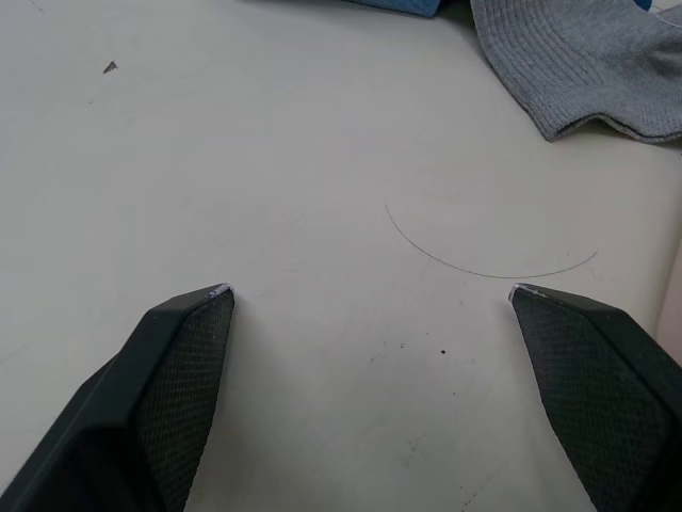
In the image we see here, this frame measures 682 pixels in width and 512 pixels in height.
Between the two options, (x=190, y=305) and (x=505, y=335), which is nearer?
(x=190, y=305)

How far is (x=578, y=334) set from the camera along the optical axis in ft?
0.245

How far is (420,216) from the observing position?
0.416 ft

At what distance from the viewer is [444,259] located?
11.9 cm

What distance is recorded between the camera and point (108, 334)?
9.9 cm

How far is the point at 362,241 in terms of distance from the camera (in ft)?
0.392

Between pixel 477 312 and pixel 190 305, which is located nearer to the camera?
pixel 190 305

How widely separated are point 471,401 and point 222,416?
0.188 feet

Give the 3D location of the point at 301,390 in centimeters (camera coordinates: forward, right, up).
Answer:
(9.6, -0.9, -3.2)

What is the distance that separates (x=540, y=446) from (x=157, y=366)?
0.274 ft

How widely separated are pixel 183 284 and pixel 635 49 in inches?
7.59

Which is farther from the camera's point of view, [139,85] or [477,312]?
[139,85]

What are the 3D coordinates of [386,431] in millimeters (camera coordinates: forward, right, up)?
(93, 10, -40)

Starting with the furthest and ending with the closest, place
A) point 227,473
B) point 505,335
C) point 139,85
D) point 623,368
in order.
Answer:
point 139,85
point 505,335
point 227,473
point 623,368

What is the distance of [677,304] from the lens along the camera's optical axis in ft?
0.383

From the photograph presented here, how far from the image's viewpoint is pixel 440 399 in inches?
3.85

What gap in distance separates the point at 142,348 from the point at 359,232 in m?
0.070

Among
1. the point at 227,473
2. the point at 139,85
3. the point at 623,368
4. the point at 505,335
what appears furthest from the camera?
the point at 139,85

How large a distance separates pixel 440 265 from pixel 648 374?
0.062 metres

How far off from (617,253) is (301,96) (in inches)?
4.63

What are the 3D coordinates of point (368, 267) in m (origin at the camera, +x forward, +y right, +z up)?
(0.115, 0.007, -0.004)

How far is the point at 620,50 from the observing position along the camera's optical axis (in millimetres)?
167

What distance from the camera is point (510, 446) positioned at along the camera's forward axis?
0.305 feet
